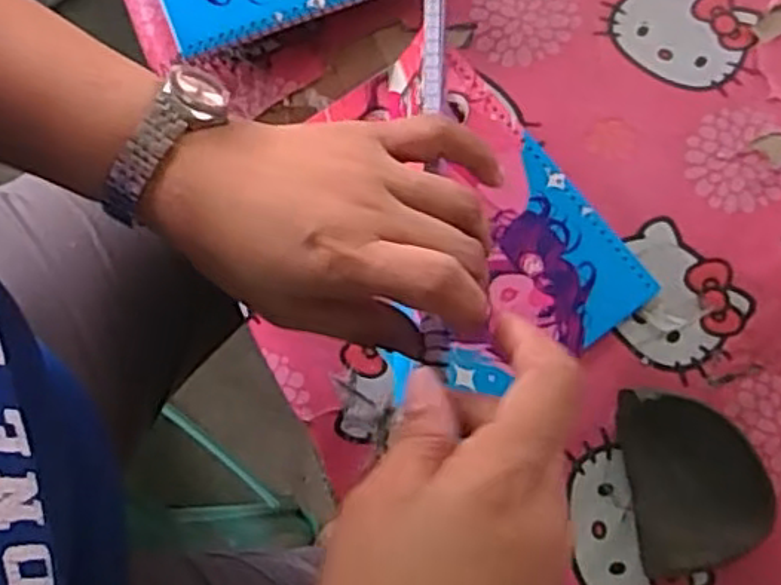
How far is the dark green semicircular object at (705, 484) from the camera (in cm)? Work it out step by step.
Endpoints: (671, 393), (671, 580)
Real size: about 9.6 cm
Apparent size = 580 - 393 = 187 px
Focal length: about 860 px
Depth = focal length * real size / apparent size = 860 * 9.6 / 187 = 44.1 cm
